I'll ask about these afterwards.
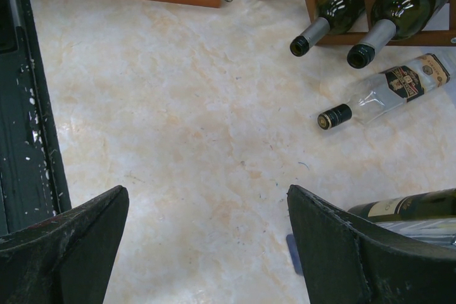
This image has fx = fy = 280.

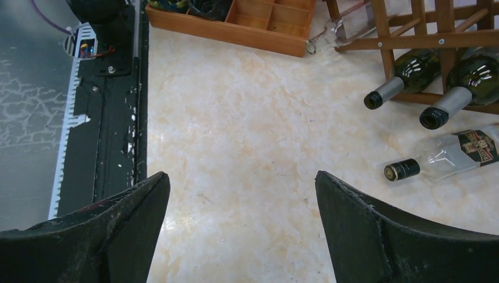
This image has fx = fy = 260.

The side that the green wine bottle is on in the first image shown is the right.
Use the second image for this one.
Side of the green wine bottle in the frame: right.
